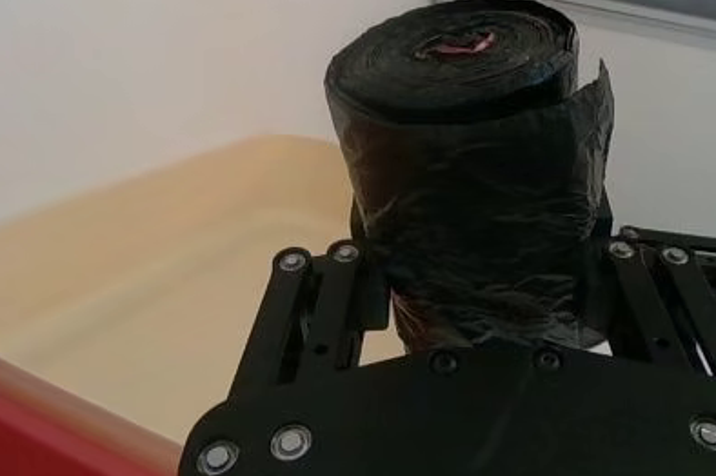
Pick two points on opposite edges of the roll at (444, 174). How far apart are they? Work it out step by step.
Actual size ≈ 5.4 cm
Edges: (350, 177), (605, 169)
Size in pixels = sqrt((605 - 350)^2 + (177 - 169)^2) = 255 px
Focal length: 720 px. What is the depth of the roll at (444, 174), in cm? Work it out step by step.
Depth = focal length * actual size / size in pixels = 720 * 5.4 / 255 = 15.2 cm
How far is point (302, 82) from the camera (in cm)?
66.0
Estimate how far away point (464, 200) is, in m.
0.149
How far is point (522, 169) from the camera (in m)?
0.146
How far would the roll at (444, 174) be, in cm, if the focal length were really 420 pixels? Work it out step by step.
Depth = focal length * actual size / size in pixels = 420 * 5.4 / 255 = 8.9 cm
